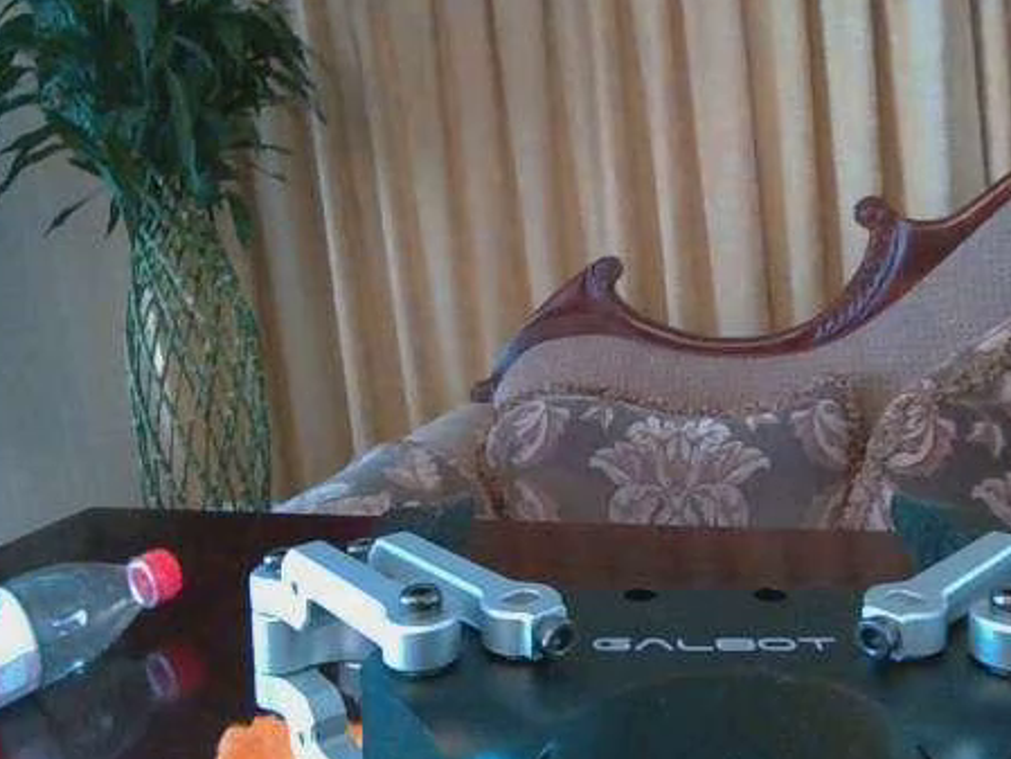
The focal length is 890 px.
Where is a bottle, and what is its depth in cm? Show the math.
Pixel: (23, 634)
Edges: (18, 576), (65, 674)
Size in the image = sqrt((65 - 18)^2 + (674 - 576)^2) = 109 px
Physical size: about 6.1 cm
Distance = focal length * physical size / size in the image = 890 * 6.1 / 109 = 49.8 cm
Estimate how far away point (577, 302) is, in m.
1.894
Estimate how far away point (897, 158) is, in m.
2.148
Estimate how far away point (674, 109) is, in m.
2.318
